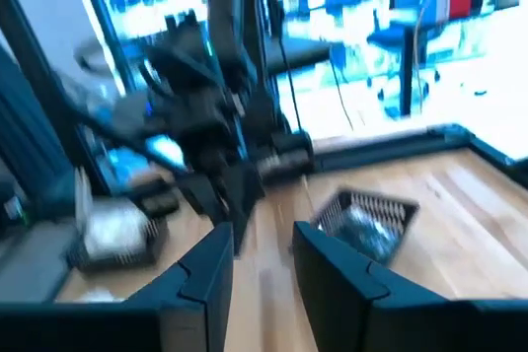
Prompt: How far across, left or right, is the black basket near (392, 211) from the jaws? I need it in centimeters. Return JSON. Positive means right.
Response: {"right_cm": 20}

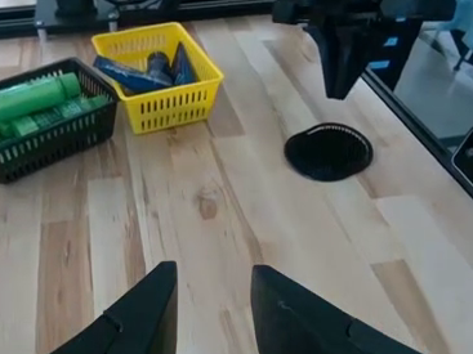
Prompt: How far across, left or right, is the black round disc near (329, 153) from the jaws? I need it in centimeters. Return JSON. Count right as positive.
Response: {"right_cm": 14}

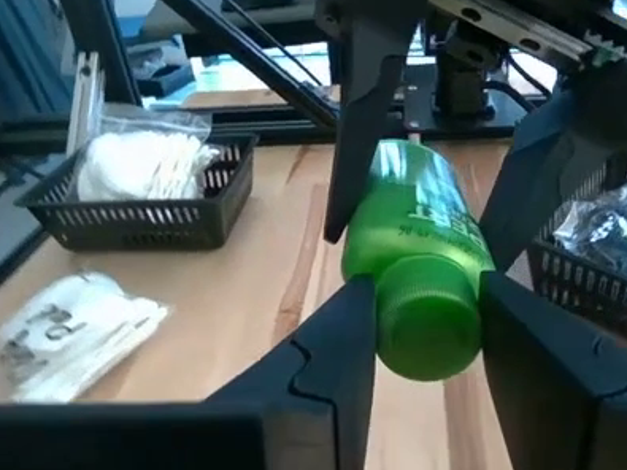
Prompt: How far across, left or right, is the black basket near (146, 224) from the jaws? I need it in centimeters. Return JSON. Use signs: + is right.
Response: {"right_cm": -19}

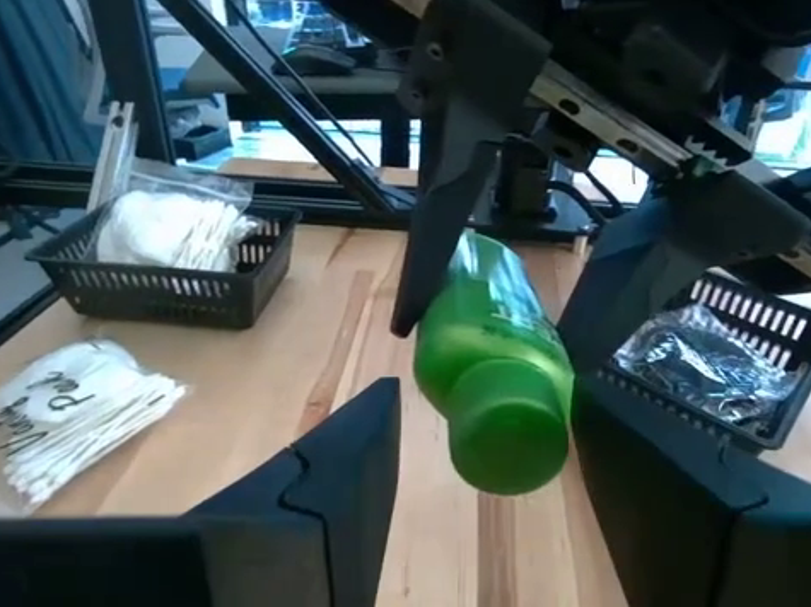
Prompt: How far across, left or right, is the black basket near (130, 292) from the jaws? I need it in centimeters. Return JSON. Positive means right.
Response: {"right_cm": -22}

